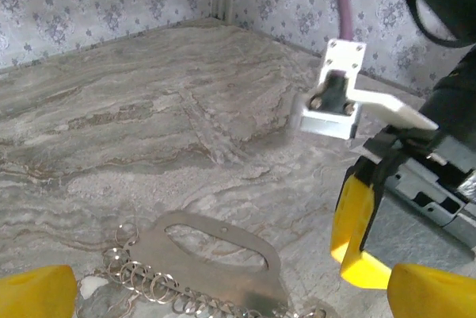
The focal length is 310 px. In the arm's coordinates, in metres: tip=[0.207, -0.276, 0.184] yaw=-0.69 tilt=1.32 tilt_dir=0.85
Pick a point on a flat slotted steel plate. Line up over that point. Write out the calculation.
Flat slotted steel plate: at (230, 273)
Where the gripper would land: below the image
Offset right in the image: about 0.016 m
Offset up in the image: about 0.100 m
Image right, in the arm's axes = (cos(yaw), sin(yaw)) = (cos(-0.69), sin(-0.69)) = (0.771, -0.637)
Image up, in the arm's axes = (-sin(yaw), cos(yaw)) = (0.637, 0.771)
Move = offset right * image right + offset up * image up = 0.016 * (0.771, -0.637) + 0.100 * (0.637, 0.771) = (0.076, 0.067) m
Goal = tip + move = (0.207, -0.276) + (0.076, 0.067) = (0.283, -0.209) m
Length of the move = sqrt(0.076^2 + 0.067^2) = 0.101 m
Already lined up (within 0.02 m)? 0.101 >= 0.02, so no
